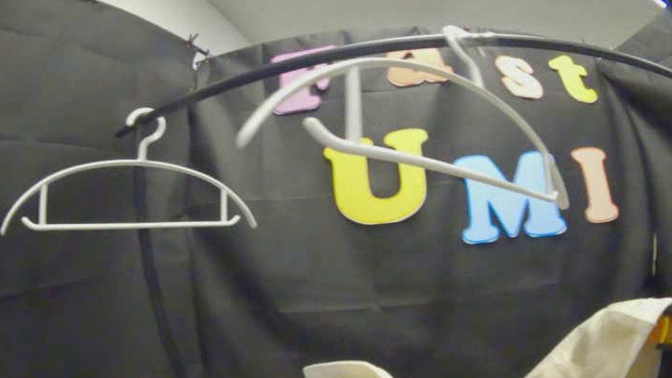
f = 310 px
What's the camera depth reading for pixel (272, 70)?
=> 13.7 in
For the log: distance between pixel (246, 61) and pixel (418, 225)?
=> 43.6 in
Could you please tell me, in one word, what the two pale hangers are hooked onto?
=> Rail
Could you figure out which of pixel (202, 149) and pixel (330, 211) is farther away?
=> pixel (202, 149)
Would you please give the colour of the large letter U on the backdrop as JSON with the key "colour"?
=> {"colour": "yellow"}
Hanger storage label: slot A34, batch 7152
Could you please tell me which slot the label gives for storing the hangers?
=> The label gives slot A34 for the hangers.
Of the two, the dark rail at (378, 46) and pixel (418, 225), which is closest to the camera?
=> the dark rail at (378, 46)
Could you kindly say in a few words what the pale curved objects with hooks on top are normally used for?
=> Hanging up clothes
